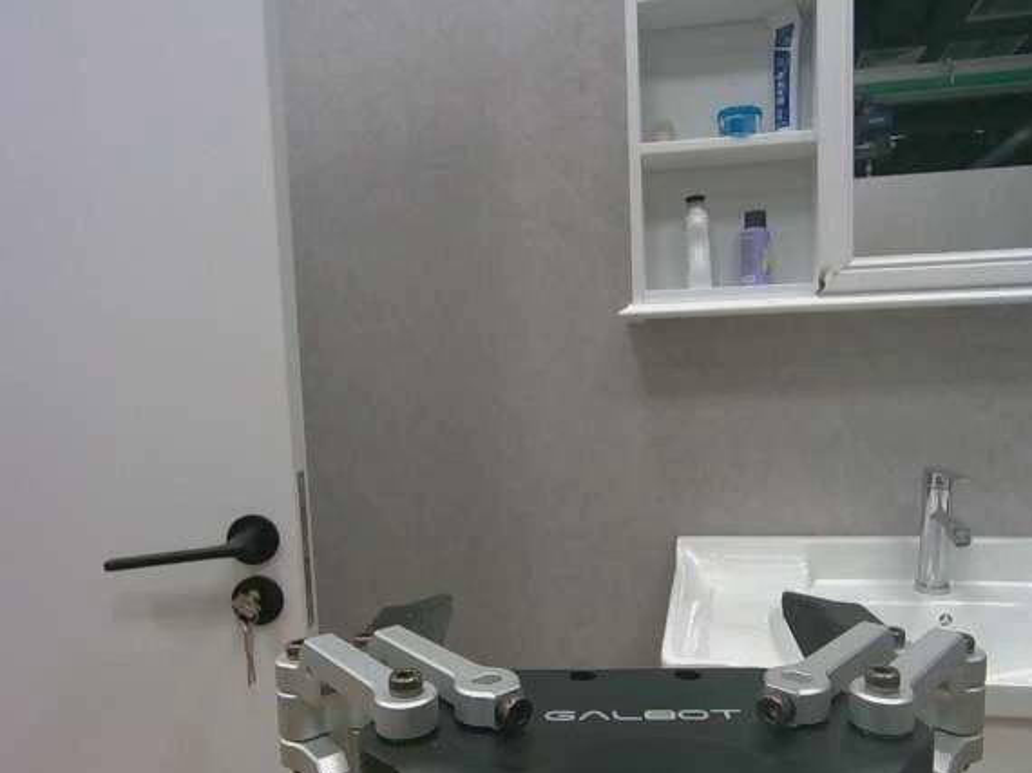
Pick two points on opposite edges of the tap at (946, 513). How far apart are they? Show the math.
True size ≈ 19.6 cm
Edges: (940, 592), (950, 469)
Size in the image = √((950 − 940)² + (592 − 469)²) = 123 px
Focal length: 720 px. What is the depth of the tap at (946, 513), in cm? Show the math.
Distance = focal length × true size / size in the image = 720 × 19.6 / 123 = 114.7 cm
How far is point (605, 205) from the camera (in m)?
1.21
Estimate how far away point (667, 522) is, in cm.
124.2
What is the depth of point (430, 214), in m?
1.27
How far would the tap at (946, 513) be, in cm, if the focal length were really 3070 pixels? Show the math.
Distance = focal length × true size / size in the image = 3070 × 19.6 / 123 = 489.2 cm
